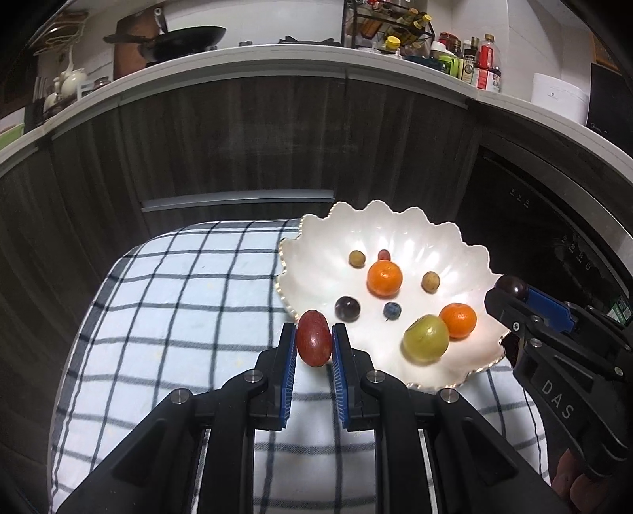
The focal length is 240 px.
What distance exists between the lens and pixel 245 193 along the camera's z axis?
0.626 metres

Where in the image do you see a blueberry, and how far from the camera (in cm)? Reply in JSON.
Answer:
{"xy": [392, 310], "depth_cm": 26.7}

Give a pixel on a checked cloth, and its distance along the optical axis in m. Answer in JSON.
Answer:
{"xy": [178, 297], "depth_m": 0.283}

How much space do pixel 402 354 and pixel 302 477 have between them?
16.2 cm

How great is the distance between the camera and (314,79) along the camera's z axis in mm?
433

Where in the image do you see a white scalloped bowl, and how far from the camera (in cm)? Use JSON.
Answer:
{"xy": [454, 245], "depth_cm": 31.6}

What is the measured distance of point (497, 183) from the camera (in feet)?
1.543

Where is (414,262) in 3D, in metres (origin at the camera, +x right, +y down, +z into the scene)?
(0.153, -0.010, 0.346)

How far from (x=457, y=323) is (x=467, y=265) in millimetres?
111

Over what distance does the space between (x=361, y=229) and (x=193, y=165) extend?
485mm

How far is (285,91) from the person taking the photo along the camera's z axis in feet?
1.472

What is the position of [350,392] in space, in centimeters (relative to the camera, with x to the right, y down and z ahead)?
(1.2, 3.9, 7.0)

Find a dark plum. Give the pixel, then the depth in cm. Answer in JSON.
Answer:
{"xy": [347, 307], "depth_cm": 26.1}

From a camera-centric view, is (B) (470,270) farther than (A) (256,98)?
No

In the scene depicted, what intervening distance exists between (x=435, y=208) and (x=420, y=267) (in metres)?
0.482

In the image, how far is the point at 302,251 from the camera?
0.973 ft

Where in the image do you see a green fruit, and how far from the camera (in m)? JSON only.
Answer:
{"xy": [426, 343], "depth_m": 0.207}

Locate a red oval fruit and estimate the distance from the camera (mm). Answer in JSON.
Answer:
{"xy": [314, 343], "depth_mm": 109}

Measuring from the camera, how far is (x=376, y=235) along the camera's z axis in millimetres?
359

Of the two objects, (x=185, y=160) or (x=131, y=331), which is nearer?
(x=131, y=331)

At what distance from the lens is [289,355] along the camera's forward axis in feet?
0.301

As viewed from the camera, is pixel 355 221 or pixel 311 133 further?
pixel 311 133

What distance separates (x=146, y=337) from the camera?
0.762ft
